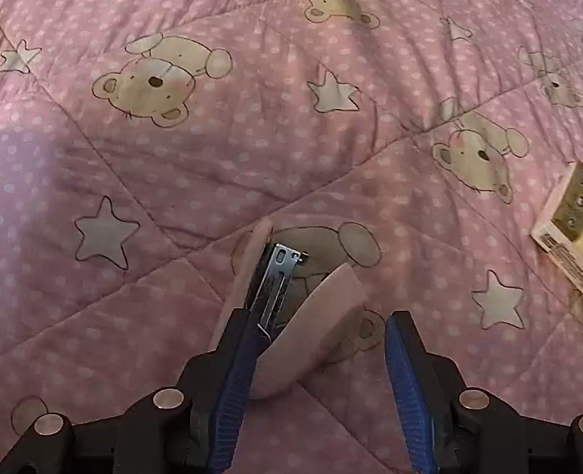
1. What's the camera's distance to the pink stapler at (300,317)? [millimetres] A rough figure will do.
approximately 130 millimeters
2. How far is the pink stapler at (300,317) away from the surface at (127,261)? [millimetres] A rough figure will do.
approximately 70 millimeters
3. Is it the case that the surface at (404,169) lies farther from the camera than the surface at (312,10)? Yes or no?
no
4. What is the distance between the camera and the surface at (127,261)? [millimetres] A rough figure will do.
approximately 147 millimeters
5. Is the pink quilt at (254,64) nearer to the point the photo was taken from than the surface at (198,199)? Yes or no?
no
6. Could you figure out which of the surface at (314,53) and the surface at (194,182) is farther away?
the surface at (314,53)
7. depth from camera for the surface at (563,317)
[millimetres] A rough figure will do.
approximately 171 millimeters
